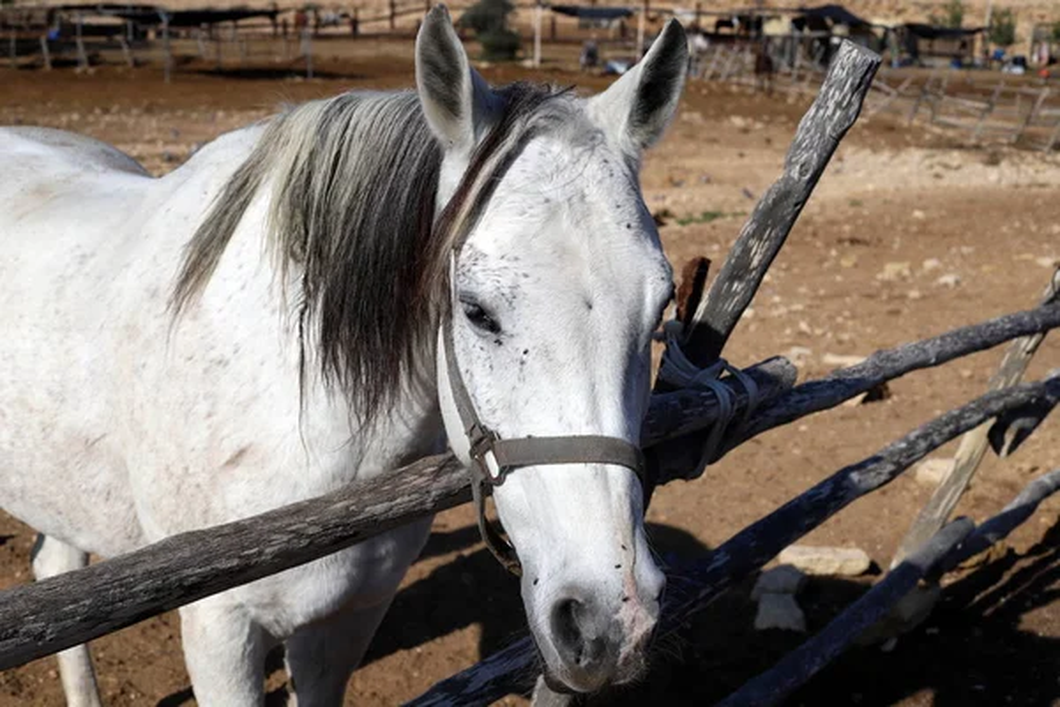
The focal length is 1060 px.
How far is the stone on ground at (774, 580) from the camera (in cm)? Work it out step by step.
Endpoints: (755, 584), (804, 576)
Actual size ≈ 22.5 cm
Size in the image = √((804 - 755)² + (584 - 576)²) = 50 px
Distance = focal length · actual size / size in the image = 1060 · 22.5 / 50 = 477.0 cm
